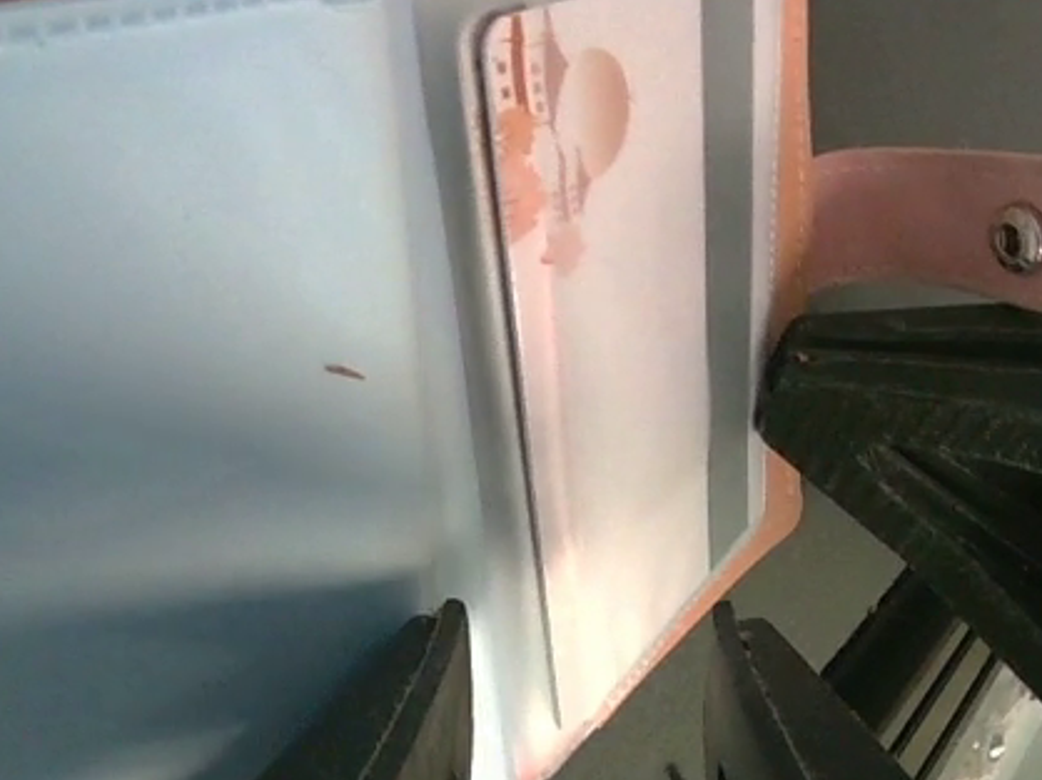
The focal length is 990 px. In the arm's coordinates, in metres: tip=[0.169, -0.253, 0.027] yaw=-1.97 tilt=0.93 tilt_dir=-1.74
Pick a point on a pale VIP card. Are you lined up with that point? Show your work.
Pale VIP card: pixel (589, 78)
Going straight down, the gripper lands at: (487, 620)
Offset right in the picture: about 0.016 m
Offset up in the picture: about 0.055 m
Picture right, in the arm's axes = (cos(yaw), sin(yaw)) = (cos(-1.97), sin(-1.97)) = (-0.389, -0.921)
Picture up, in the arm's axes = (-sin(yaw), cos(yaw)) = (0.921, -0.389)
Move = offset right * picture right + offset up * picture up = 0.016 * (-0.389, -0.921) + 0.055 * (0.921, -0.389) = (0.044, -0.036) m
Target = tip + move = (0.169, -0.253) + (0.044, -0.036) = (0.213, -0.289) m
Distance to move = sqrt(0.044^2 + (-0.036)^2) = 0.057 m
Lined up (within 0.02 m)? 0.057 >= 0.02, so no
